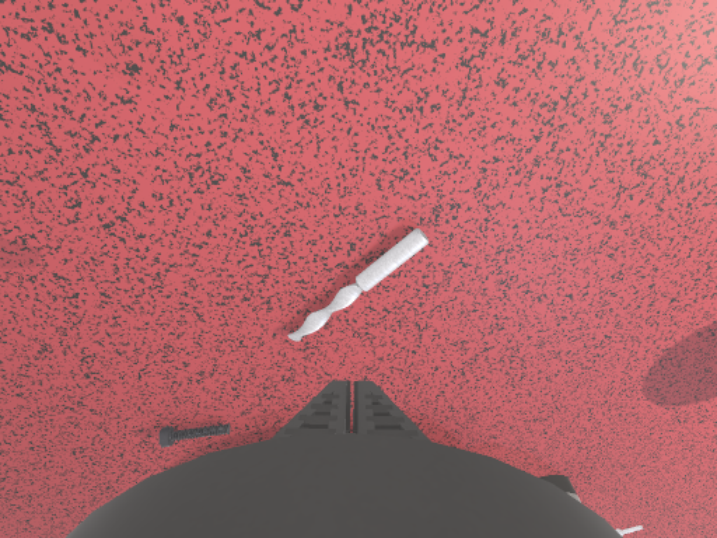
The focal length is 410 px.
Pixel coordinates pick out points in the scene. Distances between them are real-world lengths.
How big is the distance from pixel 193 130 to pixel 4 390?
18.4 centimetres

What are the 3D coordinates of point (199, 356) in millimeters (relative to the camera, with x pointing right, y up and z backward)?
(-84, -46, -220)

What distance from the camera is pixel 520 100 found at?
15.7cm

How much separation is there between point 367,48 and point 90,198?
0.391ft

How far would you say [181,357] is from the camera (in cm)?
21.9

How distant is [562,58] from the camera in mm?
150

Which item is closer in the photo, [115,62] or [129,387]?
[115,62]

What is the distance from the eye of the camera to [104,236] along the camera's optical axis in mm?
171

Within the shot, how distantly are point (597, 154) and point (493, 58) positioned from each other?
65mm

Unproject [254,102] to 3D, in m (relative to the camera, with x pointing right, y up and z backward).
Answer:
(-0.037, 0.059, -0.147)

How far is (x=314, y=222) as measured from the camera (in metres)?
0.179

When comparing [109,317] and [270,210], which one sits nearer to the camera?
[270,210]

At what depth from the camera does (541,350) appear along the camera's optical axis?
249 millimetres

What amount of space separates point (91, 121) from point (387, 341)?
0.543ft

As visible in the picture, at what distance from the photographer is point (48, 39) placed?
129 mm

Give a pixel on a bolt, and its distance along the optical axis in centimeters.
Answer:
[172, 433], 24.7 centimeters

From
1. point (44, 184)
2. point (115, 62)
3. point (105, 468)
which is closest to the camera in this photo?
point (115, 62)

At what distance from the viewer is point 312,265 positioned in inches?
7.57
